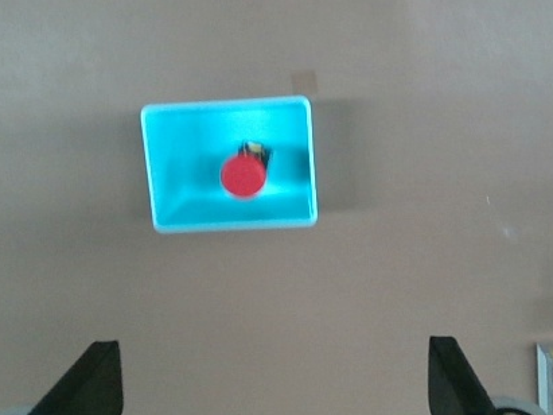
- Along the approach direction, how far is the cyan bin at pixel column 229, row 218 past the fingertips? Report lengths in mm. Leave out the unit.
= 303
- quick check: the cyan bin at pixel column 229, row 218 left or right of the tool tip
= left
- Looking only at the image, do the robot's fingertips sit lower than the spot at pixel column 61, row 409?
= no
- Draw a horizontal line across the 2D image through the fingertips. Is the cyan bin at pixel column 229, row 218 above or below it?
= above
